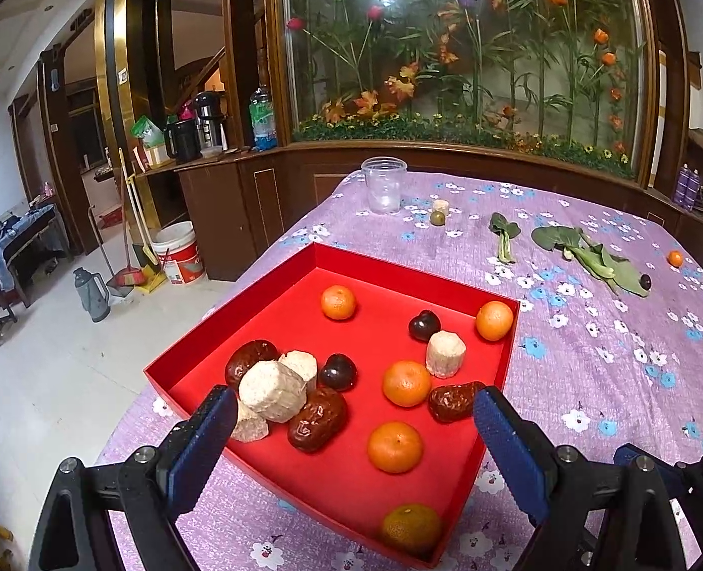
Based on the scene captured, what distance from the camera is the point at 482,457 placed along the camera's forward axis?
5.72 inches

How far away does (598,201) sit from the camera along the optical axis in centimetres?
107.0

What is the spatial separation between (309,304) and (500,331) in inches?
7.33

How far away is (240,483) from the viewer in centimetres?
16.7

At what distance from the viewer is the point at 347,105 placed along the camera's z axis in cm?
125.7

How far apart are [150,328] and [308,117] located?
1.403m

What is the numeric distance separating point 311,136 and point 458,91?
28.30 inches

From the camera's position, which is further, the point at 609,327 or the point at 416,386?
the point at 609,327

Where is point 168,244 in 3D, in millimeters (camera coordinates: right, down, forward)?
(-1084, -253, 1601)

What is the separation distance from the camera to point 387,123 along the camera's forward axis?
126.0 cm

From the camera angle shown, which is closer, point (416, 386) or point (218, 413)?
point (218, 413)

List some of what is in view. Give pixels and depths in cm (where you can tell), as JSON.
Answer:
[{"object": "green fruit", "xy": [438, 217], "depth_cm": 46.3}, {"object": "red tray", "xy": [408, 274], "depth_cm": 30.8}, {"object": "clear plastic cup", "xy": [384, 184]}]

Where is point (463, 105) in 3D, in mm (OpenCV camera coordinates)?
(489, -804, 1144)

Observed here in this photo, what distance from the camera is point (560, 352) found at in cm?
24.2

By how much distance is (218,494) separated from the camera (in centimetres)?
15.7

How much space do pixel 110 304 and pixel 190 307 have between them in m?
0.760

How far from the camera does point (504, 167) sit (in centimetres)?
115.6

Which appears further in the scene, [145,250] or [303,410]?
[145,250]
